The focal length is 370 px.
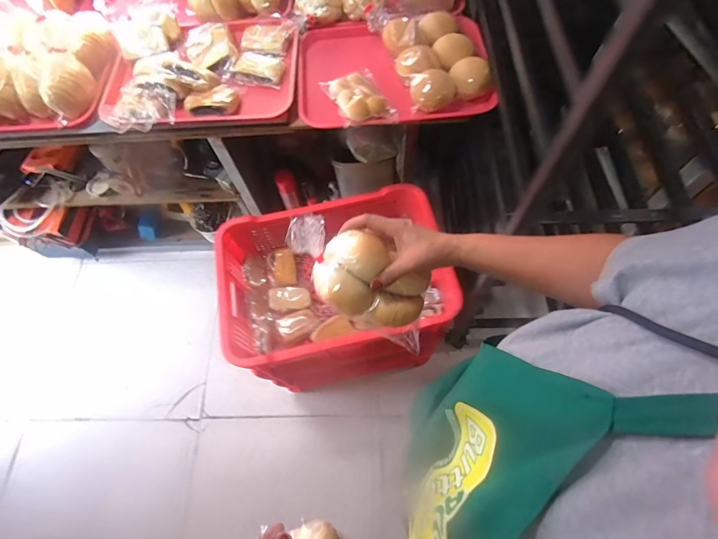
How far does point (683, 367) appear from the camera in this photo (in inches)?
7.37

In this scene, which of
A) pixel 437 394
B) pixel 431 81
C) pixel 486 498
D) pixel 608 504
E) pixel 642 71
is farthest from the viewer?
pixel 642 71

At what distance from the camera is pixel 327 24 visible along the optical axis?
0.83 meters

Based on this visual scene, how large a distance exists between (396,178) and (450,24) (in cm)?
44.4

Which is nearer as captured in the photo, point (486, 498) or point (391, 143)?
point (486, 498)

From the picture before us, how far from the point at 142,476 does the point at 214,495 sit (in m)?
0.23

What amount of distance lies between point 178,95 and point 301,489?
1099 mm

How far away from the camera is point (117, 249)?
1.42 metres

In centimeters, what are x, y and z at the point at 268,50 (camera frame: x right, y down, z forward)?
(-19.9, -47.9, 81.0)

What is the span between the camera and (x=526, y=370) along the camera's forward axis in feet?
0.88

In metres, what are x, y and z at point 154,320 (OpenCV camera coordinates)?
(-0.790, 0.197, 1.428)

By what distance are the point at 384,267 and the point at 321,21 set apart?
2.246ft

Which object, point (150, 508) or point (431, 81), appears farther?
point (150, 508)

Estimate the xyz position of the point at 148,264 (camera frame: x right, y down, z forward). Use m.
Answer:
(-0.853, -0.019, 1.494)

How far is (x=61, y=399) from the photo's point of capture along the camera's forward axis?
1.25m

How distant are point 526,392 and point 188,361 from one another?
130.2cm

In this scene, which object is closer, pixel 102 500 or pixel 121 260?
pixel 102 500

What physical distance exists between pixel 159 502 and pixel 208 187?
0.97 meters

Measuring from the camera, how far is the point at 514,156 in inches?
25.37

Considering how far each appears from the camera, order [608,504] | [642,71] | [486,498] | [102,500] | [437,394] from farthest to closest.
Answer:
[102,500] → [642,71] → [437,394] → [486,498] → [608,504]

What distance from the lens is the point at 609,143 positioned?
1.04 metres

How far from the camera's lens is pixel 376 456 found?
1.16 meters

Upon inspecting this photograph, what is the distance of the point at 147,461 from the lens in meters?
1.16
